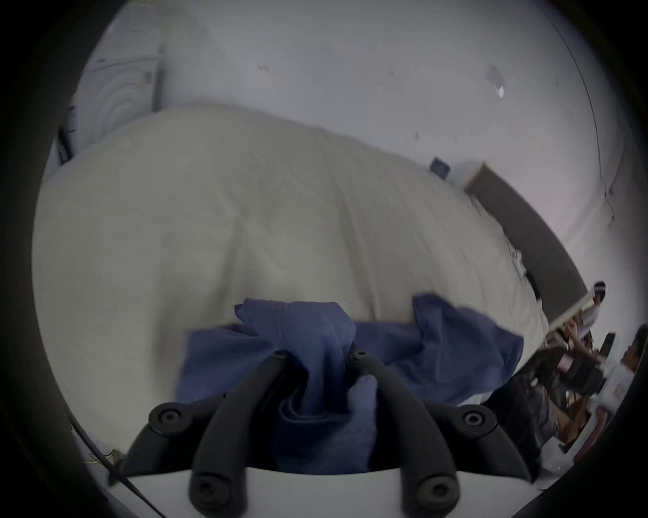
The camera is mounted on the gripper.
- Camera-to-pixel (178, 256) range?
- Roughly 17.3 cm from the viewpoint.
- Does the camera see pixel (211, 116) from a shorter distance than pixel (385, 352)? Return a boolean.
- false
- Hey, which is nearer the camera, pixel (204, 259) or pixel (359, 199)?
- Pixel (204, 259) is nearer.
